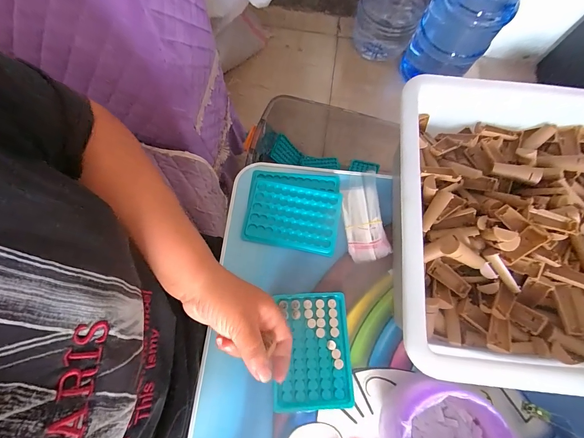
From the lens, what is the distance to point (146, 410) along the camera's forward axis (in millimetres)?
248

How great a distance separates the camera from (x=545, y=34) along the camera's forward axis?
105.8cm

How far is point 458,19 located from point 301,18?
1.995ft

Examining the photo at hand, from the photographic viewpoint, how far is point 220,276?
27.6 centimetres

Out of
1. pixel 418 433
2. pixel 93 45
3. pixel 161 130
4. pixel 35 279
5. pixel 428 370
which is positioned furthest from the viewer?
pixel 161 130

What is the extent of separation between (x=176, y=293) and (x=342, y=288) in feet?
0.69

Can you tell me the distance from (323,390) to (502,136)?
0.39 meters

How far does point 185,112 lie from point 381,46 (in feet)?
3.21

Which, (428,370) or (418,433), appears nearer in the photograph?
(428,370)

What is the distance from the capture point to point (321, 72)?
115.7cm

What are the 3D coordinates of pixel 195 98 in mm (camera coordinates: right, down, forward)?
(-185, -229, 534)

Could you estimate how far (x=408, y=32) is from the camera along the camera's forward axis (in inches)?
41.31

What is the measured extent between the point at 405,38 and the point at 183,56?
97.1 centimetres

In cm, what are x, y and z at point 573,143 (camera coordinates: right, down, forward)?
(36.7, -9.8, 36.4)

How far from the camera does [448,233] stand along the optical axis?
305 millimetres

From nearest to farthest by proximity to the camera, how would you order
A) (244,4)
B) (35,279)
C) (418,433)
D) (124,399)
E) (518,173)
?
(35,279)
(124,399)
(418,433)
(518,173)
(244,4)

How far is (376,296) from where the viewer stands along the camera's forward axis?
1.244ft

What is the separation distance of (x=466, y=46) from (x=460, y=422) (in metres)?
1.08

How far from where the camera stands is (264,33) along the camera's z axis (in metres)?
1.14

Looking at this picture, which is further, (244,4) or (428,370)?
(244,4)

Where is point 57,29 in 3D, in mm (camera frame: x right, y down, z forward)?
(-304, -245, 363)

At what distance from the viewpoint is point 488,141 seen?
1.196ft

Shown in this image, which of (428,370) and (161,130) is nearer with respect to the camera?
(428,370)
